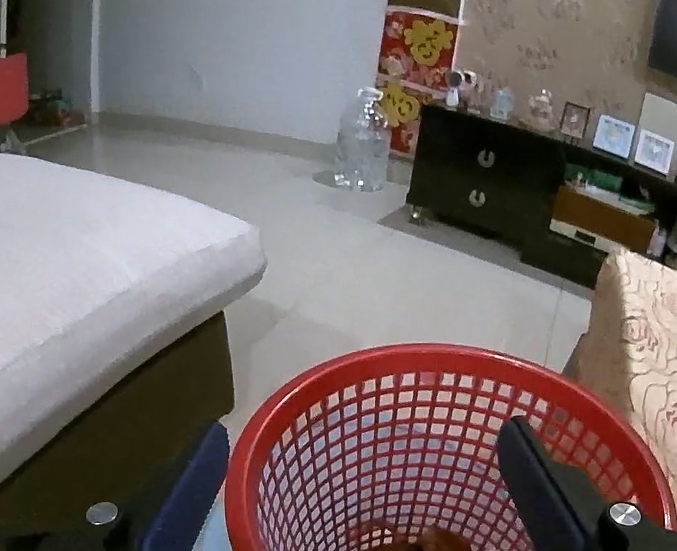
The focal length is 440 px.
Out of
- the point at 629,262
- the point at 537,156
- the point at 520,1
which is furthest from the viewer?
the point at 520,1

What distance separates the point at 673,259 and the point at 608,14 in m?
0.975

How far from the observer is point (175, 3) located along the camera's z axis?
2.273 metres

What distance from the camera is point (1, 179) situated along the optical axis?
1.809 feet

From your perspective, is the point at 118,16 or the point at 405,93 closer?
the point at 405,93

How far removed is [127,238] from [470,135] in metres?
1.211

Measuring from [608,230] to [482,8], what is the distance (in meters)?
1.028

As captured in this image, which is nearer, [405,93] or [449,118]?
[449,118]

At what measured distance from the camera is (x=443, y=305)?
3.820ft

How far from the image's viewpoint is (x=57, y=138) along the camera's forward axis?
270.3 centimetres

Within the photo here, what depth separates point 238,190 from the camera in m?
1.771

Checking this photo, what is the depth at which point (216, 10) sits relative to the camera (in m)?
2.158

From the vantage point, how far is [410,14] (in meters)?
1.666

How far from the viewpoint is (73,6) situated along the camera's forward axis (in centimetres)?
269.2

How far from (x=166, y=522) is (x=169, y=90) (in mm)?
2992

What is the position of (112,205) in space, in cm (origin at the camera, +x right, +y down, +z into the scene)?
(-26.5, -8.6, 47.4)

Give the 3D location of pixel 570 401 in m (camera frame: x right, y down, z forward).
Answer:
(0.135, 0.071, 0.227)
